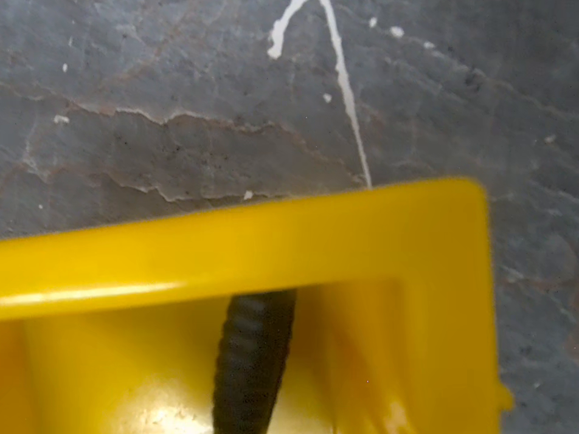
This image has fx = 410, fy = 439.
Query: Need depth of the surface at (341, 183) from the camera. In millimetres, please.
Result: 128 millimetres.
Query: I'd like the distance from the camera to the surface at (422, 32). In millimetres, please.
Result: 129 millimetres.
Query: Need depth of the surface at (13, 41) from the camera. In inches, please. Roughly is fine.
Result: 5 inches.
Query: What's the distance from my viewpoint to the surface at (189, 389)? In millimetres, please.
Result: 124 millimetres.
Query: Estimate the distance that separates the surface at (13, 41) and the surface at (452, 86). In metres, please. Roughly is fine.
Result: 0.13 metres.
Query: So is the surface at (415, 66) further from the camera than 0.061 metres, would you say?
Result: Yes.
